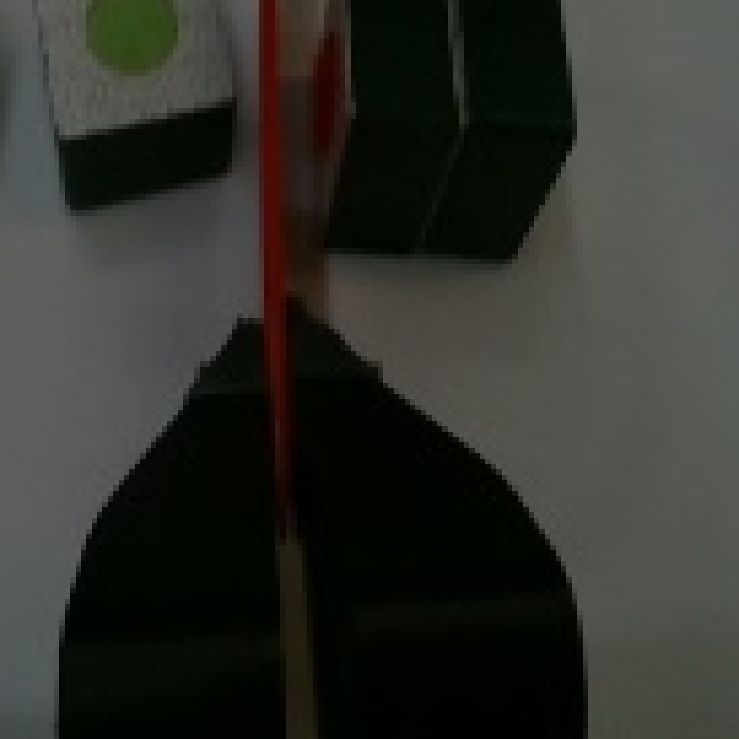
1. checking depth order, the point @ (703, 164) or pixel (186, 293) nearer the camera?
pixel (186, 293)
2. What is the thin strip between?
The thin red strip is between the dark jaws of the gripper.
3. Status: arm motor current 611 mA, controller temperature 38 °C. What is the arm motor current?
The arm motor current is 611 mA.
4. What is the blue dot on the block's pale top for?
The dot on the block's pale top is green, not blue, and its purpose isn't clear from the photo.
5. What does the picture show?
A dark gripper holds a thin red item upright over a pale surface, with dark green blocks beyond it.
